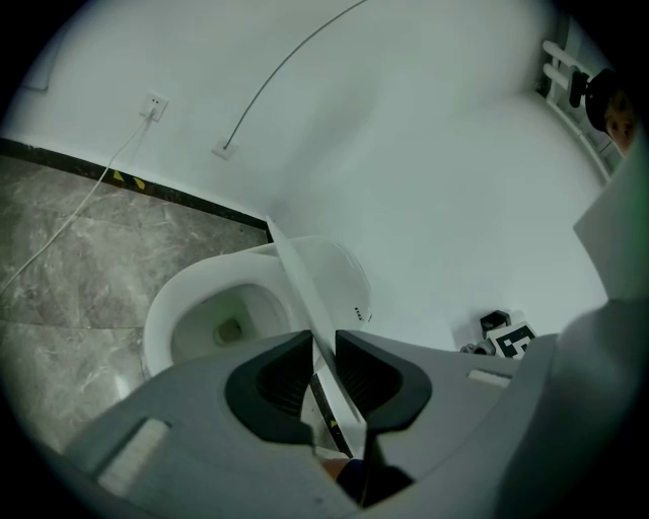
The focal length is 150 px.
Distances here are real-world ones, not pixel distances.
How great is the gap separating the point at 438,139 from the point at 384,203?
51.5 cm

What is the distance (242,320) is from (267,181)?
0.726 meters

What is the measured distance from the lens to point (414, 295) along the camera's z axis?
66.6 cm

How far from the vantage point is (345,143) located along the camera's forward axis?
0.719 metres

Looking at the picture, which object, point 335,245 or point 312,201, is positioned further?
point 312,201

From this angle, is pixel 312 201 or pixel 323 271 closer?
pixel 323 271

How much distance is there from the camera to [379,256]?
2.494ft

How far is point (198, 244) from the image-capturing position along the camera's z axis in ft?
2.143

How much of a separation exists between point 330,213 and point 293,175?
1.021 feet

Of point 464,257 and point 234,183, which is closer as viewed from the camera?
point 464,257

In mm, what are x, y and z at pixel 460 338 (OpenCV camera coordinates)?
(629, 378, 534)

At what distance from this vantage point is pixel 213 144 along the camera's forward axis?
1.543ft

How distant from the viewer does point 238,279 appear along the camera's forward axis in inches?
12.81

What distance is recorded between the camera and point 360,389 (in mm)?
70

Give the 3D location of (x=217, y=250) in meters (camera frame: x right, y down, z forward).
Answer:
(-0.609, -0.039, 0.745)

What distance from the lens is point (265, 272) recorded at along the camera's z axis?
1.310ft

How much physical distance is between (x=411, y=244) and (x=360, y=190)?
422 mm

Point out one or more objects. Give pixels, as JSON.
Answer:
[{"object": "bowl", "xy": [219, 324]}, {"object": "thin lid", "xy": [309, 298]}]
